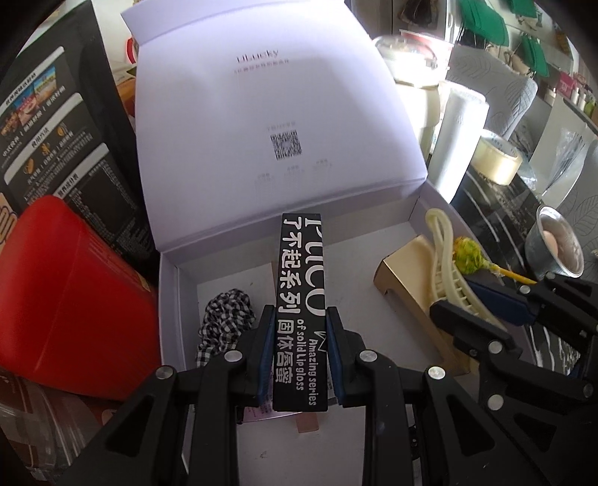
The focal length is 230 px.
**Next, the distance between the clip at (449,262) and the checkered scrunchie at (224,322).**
14.2 centimetres

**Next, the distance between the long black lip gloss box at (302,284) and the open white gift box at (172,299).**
9.3 centimetres

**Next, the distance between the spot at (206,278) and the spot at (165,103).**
15.2 centimetres

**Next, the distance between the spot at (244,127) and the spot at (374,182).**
10.1 centimetres

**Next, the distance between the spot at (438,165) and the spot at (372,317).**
16.6 centimetres

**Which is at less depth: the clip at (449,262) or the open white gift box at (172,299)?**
The clip

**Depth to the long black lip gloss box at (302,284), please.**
12.0 centimetres

